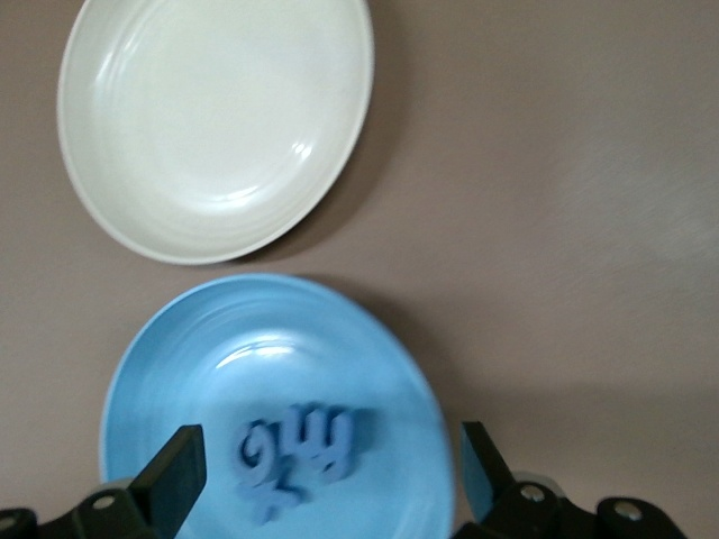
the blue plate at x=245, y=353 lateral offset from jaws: left by 5.5 cm
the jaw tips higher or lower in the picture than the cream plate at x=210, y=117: lower
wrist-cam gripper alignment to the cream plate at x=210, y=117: left by 7.9 cm / up by 14.0 cm
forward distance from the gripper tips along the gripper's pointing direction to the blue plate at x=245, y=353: 8.5 cm
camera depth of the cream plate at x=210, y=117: 26.1 cm
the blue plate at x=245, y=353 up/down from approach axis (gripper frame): up by 0.3 cm
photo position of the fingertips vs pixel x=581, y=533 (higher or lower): higher
